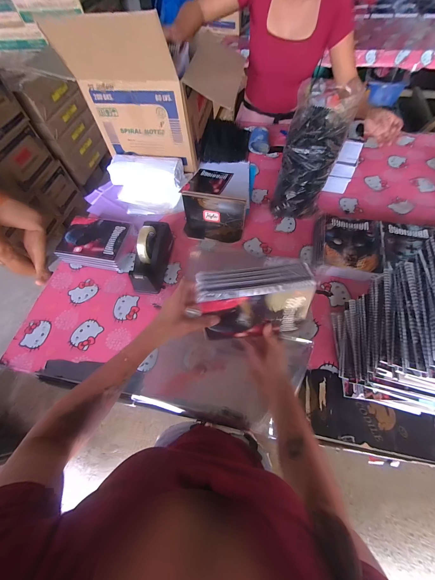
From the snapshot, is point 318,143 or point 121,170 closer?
point 318,143

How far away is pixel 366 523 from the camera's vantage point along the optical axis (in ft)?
3.770

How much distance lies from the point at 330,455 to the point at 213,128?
1.698m

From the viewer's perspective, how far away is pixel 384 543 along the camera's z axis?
44.01 inches

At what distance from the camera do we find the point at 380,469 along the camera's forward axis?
1.215 m

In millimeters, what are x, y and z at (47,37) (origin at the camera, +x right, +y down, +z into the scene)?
(-470, -700, 652)

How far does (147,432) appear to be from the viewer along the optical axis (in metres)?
1.340

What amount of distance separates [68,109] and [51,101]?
0.459ft

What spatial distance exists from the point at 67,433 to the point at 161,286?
1.367 feet

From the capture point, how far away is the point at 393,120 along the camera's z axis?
808 millimetres

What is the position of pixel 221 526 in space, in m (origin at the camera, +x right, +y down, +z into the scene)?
(0.004, 0.207, 0.206)

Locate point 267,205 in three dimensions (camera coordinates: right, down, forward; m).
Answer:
(0.185, -0.313, 0.875)

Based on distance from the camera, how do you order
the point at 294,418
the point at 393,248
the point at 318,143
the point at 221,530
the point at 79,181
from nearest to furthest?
1. the point at 221,530
2. the point at 294,418
3. the point at 318,143
4. the point at 393,248
5. the point at 79,181

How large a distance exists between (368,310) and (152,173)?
0.915 metres

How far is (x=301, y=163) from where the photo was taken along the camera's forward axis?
0.645 metres

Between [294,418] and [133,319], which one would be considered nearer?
[294,418]

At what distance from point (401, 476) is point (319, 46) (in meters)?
1.982

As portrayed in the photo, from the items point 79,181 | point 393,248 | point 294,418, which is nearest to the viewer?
point 294,418

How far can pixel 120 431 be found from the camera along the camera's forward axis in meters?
1.334

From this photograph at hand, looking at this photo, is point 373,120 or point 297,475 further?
point 373,120

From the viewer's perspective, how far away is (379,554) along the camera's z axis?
109.6cm

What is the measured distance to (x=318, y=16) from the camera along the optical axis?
833 mm

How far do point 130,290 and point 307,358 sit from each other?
53.1 centimetres
